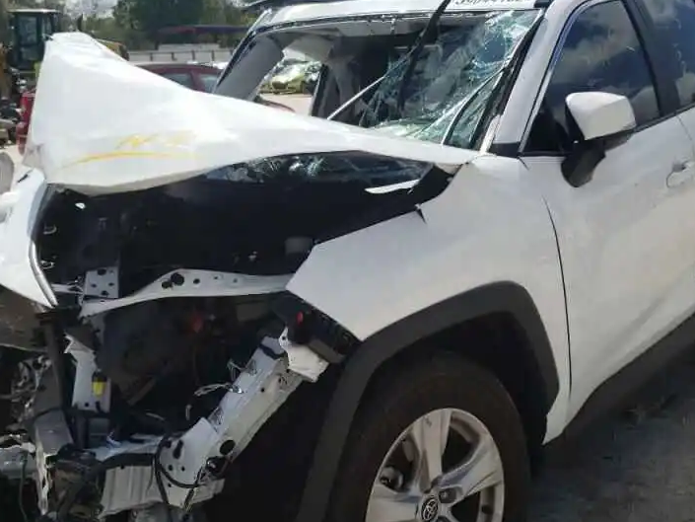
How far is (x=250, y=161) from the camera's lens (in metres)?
2.52

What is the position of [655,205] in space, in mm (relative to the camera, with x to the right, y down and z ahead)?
(1137, -202, 3721)

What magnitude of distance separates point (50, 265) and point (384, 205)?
45.3 inches

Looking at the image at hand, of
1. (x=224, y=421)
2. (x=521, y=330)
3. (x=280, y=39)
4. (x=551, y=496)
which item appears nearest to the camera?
(x=224, y=421)

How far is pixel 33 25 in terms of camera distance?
30542 mm

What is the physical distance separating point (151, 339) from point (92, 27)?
7386 cm

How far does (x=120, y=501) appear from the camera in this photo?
2479 millimetres

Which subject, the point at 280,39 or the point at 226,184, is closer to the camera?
the point at 226,184

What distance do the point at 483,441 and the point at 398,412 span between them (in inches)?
15.6

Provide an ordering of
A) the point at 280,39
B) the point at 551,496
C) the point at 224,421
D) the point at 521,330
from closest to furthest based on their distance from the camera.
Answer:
the point at 224,421
the point at 521,330
the point at 551,496
the point at 280,39

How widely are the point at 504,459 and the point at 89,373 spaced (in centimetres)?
125

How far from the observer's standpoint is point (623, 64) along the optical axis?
12.8 ft

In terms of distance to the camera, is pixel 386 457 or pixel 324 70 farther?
pixel 324 70

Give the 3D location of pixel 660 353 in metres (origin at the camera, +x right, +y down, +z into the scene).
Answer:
(1.21, 0.36, 3.86)

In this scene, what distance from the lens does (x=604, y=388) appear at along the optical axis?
3.51 metres

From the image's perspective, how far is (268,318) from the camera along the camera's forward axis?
9.33ft

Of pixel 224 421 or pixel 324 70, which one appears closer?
pixel 224 421

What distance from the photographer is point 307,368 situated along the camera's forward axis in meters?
2.47

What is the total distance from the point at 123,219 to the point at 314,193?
2.00 ft

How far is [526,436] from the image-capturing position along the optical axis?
3219mm

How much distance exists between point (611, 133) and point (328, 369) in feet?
4.12

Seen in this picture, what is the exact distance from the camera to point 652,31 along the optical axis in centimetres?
419

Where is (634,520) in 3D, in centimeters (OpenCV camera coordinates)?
(107, 97, 371)
